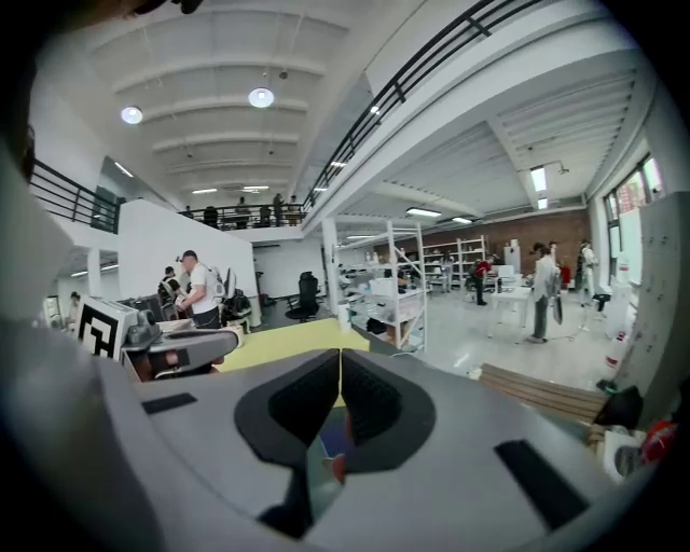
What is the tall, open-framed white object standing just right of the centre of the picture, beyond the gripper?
A shelving unit
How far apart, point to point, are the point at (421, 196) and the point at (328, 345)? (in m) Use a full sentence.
The estimated distance from the point at (328, 345) to the point at (421, 196) is 3.33 m.
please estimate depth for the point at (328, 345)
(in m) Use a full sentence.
From the lens, the point at (328, 345) is about 0.99 m away.
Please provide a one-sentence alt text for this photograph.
A wide-angle view from a gripper shows people at work in a bright, white-walled workshop with an upper balcony.
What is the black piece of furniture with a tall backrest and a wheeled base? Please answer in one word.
Chair
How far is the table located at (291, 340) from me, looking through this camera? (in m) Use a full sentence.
The estimated depth of the table located at (291, 340) from the camera is 1.11 m.
